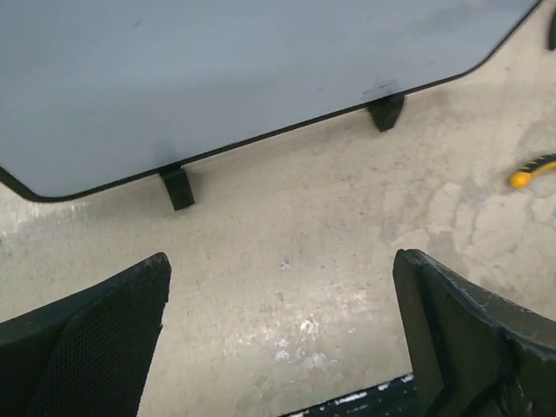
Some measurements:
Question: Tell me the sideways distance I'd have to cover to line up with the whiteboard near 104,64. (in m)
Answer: That's 0.063 metres to the left.

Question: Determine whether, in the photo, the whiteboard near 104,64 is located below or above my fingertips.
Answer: In the photo, the whiteboard near 104,64 is above the fingertips.

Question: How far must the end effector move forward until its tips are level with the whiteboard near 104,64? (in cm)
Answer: About 4.5 centimetres, forward only.

